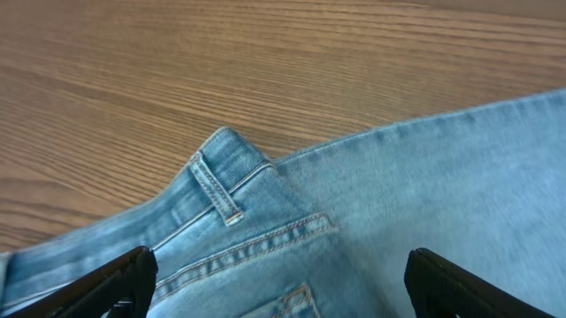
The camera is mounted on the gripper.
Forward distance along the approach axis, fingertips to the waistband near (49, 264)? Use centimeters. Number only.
8.1
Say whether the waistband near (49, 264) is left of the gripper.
yep
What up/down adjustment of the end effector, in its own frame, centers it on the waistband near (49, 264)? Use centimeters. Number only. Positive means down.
8.3
